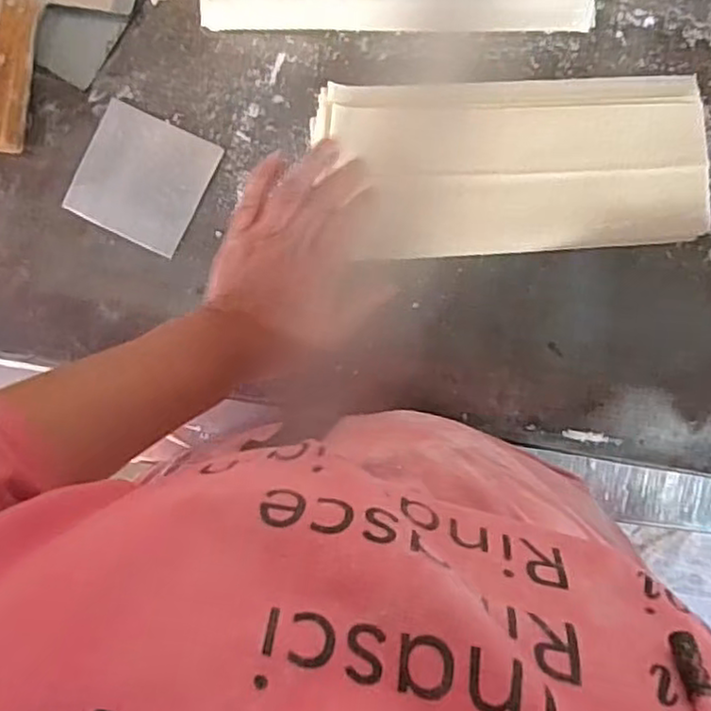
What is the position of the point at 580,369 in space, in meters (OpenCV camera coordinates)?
(0.155, 0.008, 0.489)

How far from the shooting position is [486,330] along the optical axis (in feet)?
1.587

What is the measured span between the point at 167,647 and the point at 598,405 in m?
0.381

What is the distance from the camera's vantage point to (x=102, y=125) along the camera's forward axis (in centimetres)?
47.6

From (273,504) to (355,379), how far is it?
0.895ft

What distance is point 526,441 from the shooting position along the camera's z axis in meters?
0.498

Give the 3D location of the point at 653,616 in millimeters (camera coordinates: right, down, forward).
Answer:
(94, 81, 229)

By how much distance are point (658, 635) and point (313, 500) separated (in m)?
0.111

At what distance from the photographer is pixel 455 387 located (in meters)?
0.491

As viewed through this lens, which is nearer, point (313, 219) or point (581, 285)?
point (313, 219)

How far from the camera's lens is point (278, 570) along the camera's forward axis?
200mm

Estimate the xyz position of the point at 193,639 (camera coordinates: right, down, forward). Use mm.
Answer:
(-42, 73, 184)

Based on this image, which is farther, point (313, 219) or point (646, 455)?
point (646, 455)

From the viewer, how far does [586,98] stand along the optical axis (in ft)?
1.512

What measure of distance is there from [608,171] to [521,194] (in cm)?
5.9

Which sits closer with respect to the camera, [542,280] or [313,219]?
[313,219]

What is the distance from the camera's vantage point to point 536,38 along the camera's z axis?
1.532 ft

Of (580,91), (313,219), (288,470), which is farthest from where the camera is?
(580,91)

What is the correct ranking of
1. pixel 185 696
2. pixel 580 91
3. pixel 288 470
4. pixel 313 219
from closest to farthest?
1. pixel 185 696
2. pixel 288 470
3. pixel 313 219
4. pixel 580 91

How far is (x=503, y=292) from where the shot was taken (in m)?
0.480

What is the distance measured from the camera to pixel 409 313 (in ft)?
1.583

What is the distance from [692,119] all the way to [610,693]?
39.3cm

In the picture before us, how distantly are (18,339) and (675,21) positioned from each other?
0.507 m
